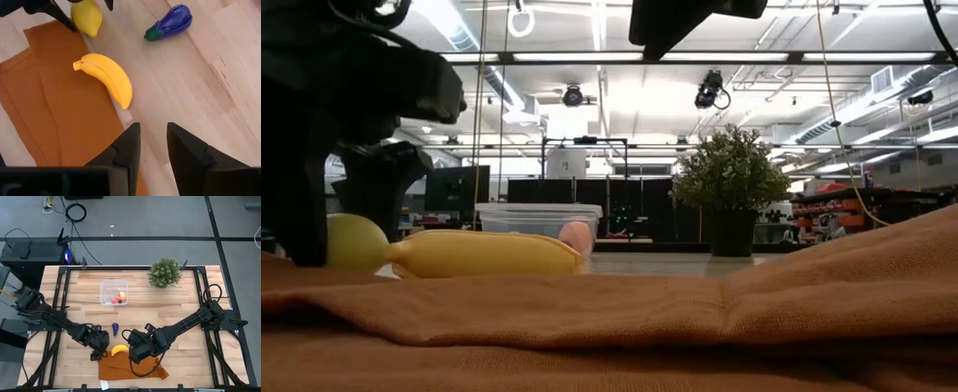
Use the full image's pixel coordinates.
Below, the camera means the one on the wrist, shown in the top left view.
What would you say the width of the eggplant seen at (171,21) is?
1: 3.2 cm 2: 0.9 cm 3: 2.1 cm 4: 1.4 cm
1
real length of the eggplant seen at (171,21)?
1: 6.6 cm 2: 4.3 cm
1
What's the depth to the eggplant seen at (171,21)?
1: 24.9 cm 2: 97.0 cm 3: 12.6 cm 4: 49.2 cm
1
